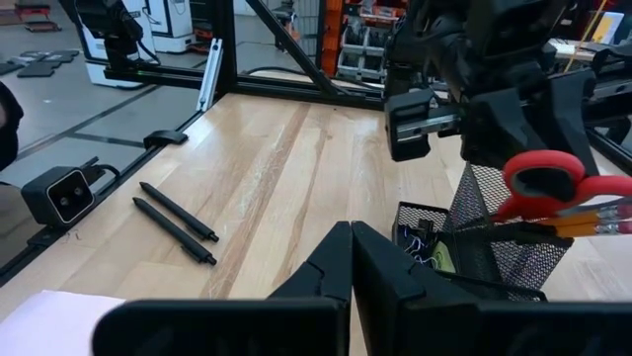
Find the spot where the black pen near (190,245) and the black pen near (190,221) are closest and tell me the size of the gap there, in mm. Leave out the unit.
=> 10
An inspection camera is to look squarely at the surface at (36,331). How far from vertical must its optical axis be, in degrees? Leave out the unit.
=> 2
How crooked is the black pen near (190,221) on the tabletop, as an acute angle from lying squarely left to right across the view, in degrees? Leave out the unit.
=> 38
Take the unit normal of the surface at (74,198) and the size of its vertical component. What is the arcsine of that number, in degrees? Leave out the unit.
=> 5
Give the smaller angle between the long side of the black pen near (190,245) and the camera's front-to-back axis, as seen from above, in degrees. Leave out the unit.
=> 55
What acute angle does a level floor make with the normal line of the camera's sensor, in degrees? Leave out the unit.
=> 34
